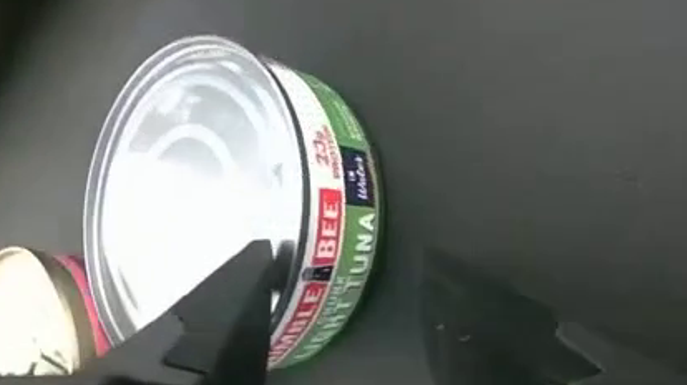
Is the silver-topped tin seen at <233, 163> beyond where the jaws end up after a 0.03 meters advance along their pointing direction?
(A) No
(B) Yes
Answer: A
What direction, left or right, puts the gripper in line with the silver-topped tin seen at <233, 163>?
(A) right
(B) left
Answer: B
